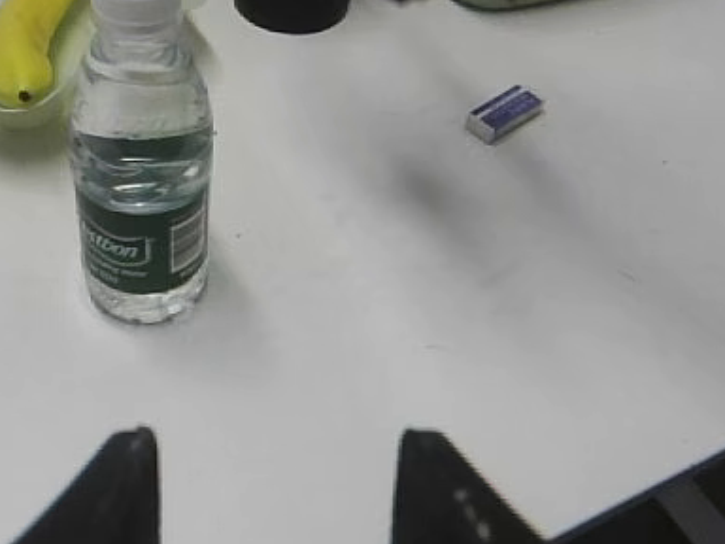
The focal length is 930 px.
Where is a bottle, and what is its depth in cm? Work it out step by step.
Location: (138, 112)
Opposite edges: (70, 136), (212, 136)
Apparent size = 212 - 70 = 142 px
Real size ≈ 5.5 cm
Distance from the camera = focal length · real size / apparent size = 930 · 5.5 / 142 = 36.0 cm
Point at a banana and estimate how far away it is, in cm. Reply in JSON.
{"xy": [14, 55], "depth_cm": 46.7}
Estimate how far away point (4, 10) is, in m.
0.51
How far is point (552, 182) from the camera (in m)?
0.51
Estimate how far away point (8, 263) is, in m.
0.45
